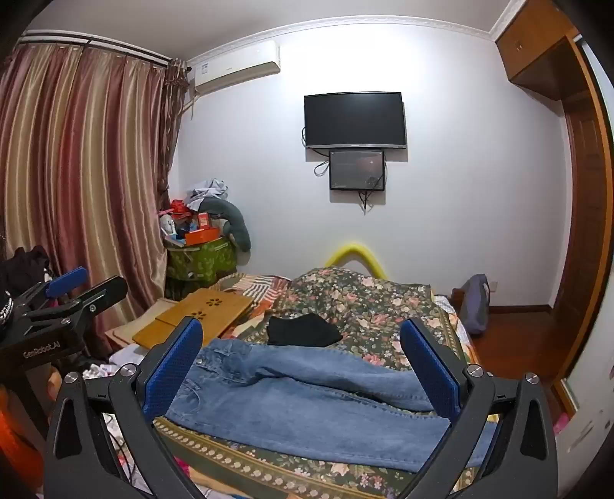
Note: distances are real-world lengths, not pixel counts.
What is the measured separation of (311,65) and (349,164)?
0.938 metres

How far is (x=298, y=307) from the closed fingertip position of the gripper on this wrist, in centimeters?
82.7

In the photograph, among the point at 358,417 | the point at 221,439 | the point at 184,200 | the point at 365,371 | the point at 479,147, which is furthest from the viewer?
the point at 184,200

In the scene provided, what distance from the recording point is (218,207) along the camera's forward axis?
1821 mm

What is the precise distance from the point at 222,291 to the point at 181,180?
1.471 m

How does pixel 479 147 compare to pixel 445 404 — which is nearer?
pixel 445 404

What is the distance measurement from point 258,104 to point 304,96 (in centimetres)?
43.9

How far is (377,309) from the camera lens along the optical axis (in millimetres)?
869

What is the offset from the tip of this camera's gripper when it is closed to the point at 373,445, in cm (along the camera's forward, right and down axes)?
(16.6, 12.6, 29.3)

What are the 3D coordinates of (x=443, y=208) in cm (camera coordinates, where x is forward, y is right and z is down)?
(149.6, 105.5, -34.4)

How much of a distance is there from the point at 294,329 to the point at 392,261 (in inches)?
47.44

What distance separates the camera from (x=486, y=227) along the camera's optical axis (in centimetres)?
140.7

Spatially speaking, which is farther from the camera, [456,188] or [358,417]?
[456,188]

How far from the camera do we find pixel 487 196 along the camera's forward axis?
52.91 inches

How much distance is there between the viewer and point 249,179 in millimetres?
1899

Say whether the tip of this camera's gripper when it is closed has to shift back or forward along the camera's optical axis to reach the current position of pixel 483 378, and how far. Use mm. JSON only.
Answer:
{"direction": "back", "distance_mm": 70}

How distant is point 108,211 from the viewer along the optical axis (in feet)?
4.112

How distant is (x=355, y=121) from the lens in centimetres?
145.9

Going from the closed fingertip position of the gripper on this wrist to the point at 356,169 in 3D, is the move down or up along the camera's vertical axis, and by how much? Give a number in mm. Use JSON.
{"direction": "up", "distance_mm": 638}

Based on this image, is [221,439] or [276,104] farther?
[276,104]

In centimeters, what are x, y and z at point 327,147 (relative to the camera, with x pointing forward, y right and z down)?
(158.0, 19.7, -77.8)

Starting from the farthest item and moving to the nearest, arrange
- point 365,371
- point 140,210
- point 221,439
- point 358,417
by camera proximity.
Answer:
point 140,210 > point 365,371 > point 358,417 > point 221,439

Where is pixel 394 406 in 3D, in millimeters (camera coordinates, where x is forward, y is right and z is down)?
(409, 205, 330)

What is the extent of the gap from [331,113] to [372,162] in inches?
18.64

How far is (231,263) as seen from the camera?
2.024 meters

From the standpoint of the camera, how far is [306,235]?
1.886 meters

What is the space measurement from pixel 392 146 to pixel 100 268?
86.58 inches
